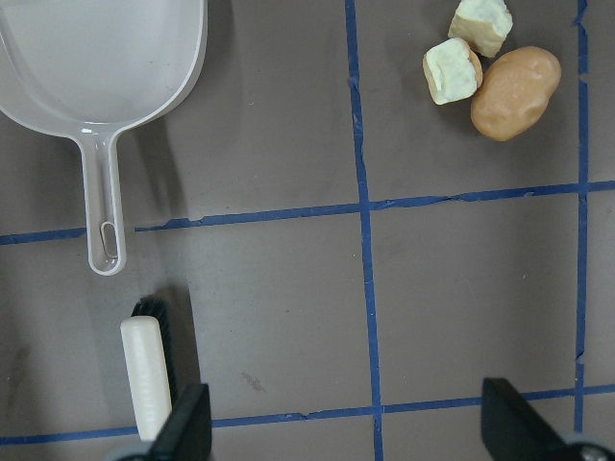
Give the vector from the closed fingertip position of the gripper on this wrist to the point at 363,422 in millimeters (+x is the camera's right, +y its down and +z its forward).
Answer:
(52, 166, 362)

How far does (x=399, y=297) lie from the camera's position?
19.64 inches

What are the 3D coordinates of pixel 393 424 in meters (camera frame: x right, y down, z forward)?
(0.098, 0.228, 0.523)

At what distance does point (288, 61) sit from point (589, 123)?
32.3 cm

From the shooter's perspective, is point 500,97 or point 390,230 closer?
point 500,97

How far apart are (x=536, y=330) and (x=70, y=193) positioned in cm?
53.7

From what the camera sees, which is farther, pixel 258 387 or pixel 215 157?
pixel 258 387

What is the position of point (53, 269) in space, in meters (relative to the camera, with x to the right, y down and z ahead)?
(-0.283, 0.043, 0.493)

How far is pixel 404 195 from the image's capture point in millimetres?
481

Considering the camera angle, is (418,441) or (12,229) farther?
(418,441)

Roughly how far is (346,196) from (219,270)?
0.16 meters

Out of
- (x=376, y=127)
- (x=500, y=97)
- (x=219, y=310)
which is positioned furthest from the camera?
(x=219, y=310)

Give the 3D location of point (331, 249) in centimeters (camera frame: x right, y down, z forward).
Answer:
(2.4, 2.0, 49.0)

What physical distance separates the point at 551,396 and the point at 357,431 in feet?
0.75

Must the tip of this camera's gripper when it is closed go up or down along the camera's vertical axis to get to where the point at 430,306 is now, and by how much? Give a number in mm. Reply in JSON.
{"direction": "down", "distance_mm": 28}

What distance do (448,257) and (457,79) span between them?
18.7 cm

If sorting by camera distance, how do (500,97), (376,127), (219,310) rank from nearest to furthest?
(500,97), (376,127), (219,310)

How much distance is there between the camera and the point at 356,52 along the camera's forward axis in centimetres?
45.7

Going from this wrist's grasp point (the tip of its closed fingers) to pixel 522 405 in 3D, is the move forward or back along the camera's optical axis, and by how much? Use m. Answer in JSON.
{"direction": "back", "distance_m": 0.036}

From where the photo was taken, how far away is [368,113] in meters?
0.47

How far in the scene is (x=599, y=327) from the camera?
1.659 ft

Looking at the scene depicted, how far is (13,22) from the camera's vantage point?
45.0 centimetres

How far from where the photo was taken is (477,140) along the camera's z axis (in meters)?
0.47

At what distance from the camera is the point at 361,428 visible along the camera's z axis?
0.52 meters

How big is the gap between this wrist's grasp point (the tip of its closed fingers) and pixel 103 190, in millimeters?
337

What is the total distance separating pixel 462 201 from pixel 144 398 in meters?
0.39

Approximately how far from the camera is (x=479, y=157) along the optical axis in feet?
1.56
